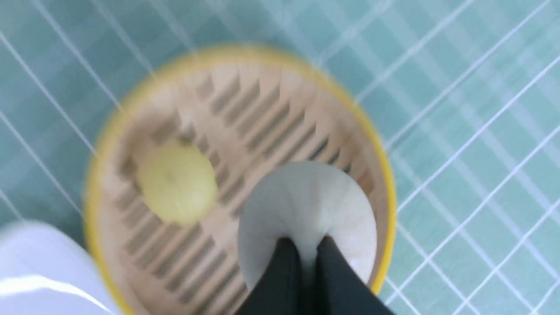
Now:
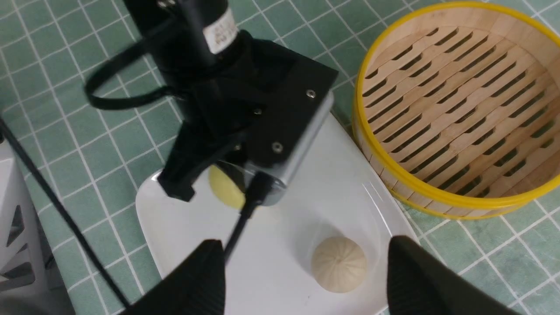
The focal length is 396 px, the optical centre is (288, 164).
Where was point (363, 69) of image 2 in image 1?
[88, 185]
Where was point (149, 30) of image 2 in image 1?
moved
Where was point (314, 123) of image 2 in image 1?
moved
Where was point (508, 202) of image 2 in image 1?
out of view
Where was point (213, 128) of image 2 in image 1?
moved
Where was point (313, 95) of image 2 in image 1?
moved
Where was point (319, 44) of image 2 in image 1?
[58, 117]
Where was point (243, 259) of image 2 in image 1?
out of view
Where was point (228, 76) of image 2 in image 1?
moved
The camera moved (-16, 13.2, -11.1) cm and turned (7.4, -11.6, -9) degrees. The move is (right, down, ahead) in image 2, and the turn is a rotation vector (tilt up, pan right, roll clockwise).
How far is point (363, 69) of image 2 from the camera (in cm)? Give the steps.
In image 1: (88, 185)
Lens distortion: small
With the camera's turn undone = (88, 185) rotated by (-7.4, 11.6, 9) degrees = (174, 210)
Disparity in x = 174 - 363 = -189 px
Pixels from centre = 174 - 288 = -114 px
Depth = (focal length * move right - pixels from centre * move ahead) / disparity = (396 * (-16) - (-114) * (-11.1)) / (-189) = (-6336 - 1265.4) / (-189) = -7601.4 / (-189) = 40.2 cm
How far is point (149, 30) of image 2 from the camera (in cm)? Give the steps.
In image 1: it moved, so can't triangulate
Estimated depth ≈ 20.0 cm
